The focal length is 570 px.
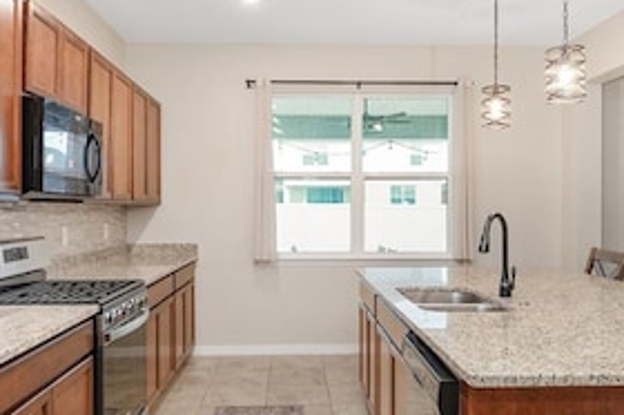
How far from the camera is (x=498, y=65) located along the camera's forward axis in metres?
5.19

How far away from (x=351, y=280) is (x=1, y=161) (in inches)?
131

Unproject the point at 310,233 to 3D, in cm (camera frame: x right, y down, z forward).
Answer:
(-1, 24, 517)

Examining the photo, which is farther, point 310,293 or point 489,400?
point 310,293

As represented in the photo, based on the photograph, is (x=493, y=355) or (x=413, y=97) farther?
(x=413, y=97)

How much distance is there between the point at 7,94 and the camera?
2345 mm

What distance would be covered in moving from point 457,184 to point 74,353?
3.63 meters

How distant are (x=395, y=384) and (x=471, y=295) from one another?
0.70m

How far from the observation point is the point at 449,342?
1.73 meters

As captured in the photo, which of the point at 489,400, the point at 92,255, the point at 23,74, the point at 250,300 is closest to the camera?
the point at 489,400

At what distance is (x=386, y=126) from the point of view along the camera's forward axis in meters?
5.17

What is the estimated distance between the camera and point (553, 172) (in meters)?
5.17

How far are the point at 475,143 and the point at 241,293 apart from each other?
8.01 feet

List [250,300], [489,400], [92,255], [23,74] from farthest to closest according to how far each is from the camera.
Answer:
[250,300]
[92,255]
[23,74]
[489,400]

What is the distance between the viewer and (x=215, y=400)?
3.89 metres

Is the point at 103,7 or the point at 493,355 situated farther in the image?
the point at 103,7

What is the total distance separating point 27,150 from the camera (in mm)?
2444

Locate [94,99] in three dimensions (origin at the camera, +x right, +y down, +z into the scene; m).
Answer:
(-1.29, -0.64, 3.39)

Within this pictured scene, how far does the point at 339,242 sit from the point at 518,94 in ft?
6.78

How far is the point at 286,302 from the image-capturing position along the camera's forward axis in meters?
5.03

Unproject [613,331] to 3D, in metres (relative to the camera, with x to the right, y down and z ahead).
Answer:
(1.00, 0.41, 1.89)

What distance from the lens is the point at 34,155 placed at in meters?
2.45

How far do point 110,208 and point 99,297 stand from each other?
219 cm
